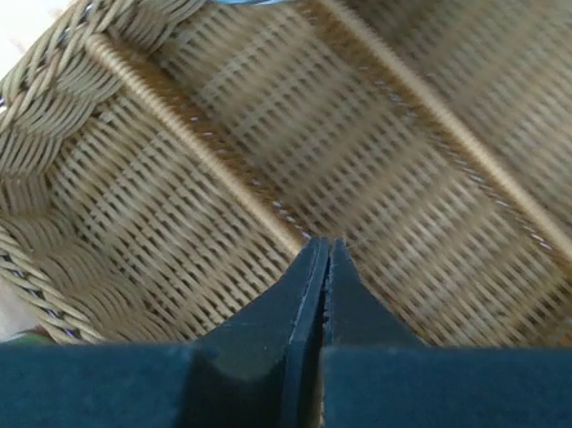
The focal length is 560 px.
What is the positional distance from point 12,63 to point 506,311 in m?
0.308

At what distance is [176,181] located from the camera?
30.7cm

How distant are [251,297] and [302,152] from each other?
0.082 meters

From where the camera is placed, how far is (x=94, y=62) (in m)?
0.276

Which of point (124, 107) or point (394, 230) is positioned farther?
point (124, 107)

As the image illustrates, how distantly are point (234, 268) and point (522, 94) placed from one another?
0.177 m

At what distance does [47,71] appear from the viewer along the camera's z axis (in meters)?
0.261

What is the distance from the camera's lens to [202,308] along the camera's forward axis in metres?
0.309

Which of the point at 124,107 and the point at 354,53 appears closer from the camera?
the point at 354,53

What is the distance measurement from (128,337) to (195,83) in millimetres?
134

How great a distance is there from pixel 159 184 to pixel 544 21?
22.1 centimetres

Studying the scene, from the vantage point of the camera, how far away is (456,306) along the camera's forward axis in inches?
11.21

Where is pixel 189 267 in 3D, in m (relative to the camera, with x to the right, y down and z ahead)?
(-0.051, 0.028, 0.309)

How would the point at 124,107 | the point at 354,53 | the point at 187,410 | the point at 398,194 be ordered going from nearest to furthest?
the point at 187,410 < the point at 354,53 < the point at 398,194 < the point at 124,107

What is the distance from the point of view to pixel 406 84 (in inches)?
9.21

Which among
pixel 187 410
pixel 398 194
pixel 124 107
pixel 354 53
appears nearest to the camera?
pixel 187 410

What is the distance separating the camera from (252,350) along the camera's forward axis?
7.6 centimetres

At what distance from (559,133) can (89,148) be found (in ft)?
0.822

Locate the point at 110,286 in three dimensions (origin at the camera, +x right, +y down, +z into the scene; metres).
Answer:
(-0.088, 0.037, 0.298)

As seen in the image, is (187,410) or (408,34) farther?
(408,34)

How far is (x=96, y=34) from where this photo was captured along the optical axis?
0.256 metres

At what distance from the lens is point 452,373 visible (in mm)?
32

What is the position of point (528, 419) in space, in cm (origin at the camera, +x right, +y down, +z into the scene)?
(1.4, 1.1, 3.0)
